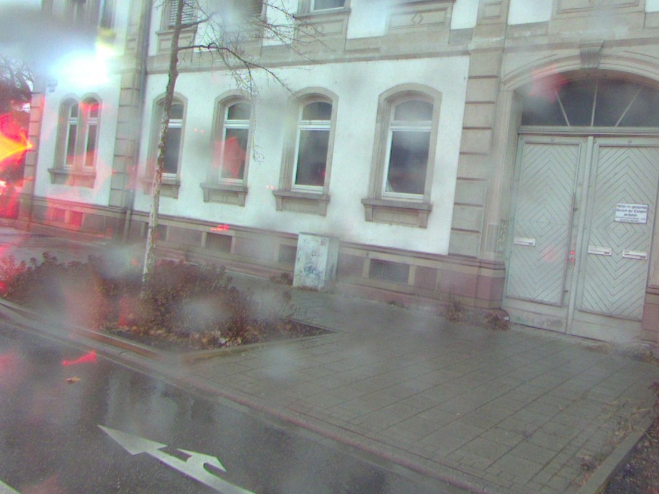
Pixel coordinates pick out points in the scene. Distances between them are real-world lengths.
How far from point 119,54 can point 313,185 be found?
7552mm

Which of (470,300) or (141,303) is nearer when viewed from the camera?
(141,303)

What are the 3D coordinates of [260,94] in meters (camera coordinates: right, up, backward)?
(-1.46, 3.22, -13.31)

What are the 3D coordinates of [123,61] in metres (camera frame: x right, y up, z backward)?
(-5.27, 4.65, -16.38)

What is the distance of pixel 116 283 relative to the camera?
24.7 ft

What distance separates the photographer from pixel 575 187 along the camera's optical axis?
9.12 m

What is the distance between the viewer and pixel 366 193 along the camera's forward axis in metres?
11.4

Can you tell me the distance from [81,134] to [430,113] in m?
11.3

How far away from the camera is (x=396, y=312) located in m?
9.93

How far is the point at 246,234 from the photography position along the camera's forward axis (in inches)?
527

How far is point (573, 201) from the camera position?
9.12 m

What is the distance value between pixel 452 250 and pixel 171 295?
4552mm

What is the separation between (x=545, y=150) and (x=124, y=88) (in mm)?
11417

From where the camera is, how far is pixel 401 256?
35.2ft

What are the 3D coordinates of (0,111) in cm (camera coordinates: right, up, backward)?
(-810, 326, -1625)

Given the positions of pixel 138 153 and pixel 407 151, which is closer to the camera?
pixel 407 151

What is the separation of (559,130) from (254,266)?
7.01 metres

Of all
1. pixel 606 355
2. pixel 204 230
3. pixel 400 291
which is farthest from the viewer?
pixel 204 230

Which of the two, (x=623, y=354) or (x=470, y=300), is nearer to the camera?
(x=623, y=354)

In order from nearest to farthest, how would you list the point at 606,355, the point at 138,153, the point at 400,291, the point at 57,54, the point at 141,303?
the point at 141,303
the point at 606,355
the point at 400,291
the point at 138,153
the point at 57,54

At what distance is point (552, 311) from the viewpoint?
930 cm

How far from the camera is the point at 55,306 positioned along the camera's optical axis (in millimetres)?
8130

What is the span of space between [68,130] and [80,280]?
12293 millimetres
